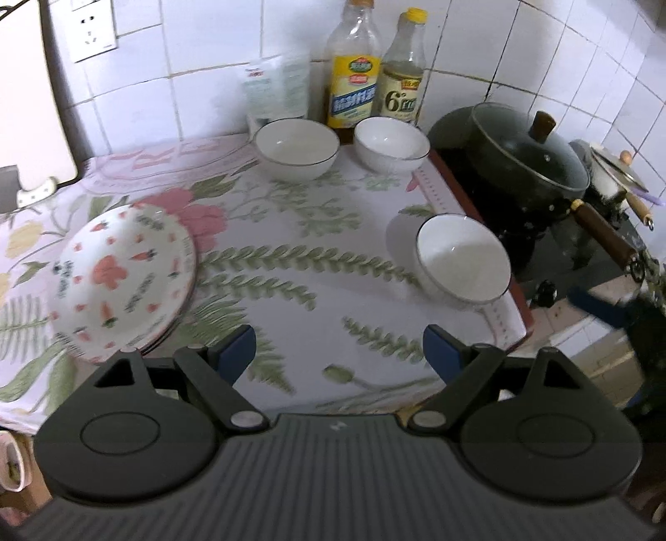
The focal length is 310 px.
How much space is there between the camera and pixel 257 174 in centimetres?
44.2

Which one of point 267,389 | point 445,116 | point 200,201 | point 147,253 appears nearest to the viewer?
point 267,389

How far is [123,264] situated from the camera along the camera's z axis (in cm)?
30.4

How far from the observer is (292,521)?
0.034 meters

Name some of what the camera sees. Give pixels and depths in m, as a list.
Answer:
- yellow-labelled bottle (354, 83): 0.423 m
- dark lidded pot (525, 167): 0.377 m

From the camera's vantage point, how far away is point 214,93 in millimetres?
437

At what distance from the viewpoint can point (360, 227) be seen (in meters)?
0.405

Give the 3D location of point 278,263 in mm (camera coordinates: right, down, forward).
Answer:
(-66, 9, 359)

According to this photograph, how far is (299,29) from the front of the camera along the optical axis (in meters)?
0.381

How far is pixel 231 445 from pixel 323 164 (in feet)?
1.230

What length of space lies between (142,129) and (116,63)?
14.2 cm

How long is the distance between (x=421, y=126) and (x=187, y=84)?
45.5 centimetres

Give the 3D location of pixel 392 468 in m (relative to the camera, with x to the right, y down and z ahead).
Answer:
(0.010, 0.038, 0.046)

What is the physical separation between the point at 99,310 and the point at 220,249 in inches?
6.63

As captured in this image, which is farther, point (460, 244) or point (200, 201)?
point (200, 201)

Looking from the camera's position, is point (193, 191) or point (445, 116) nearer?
point (193, 191)

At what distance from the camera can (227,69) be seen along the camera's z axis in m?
0.409

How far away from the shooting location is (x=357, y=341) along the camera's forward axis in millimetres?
314
